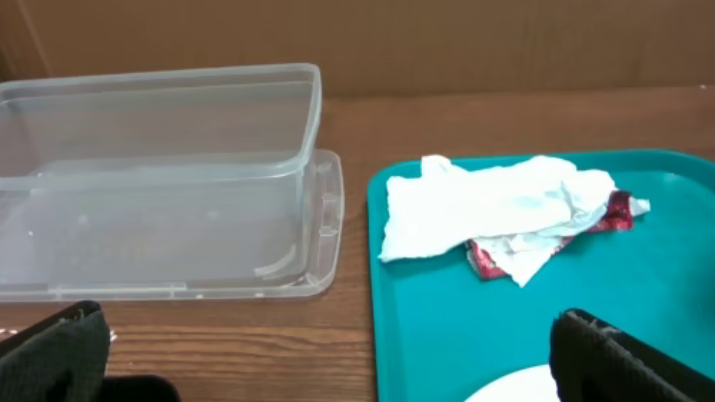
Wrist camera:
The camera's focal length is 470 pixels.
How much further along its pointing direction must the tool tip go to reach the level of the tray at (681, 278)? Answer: 17.0cm
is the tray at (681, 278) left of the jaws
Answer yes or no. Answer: no
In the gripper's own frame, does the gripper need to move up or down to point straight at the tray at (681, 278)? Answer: down
